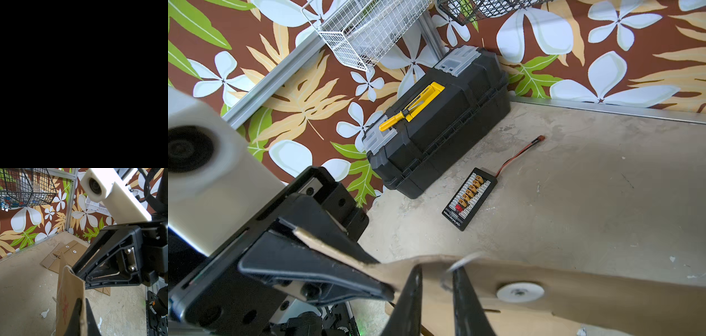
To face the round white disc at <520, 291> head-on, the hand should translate 46 millimeters right and 16 millimeters down.
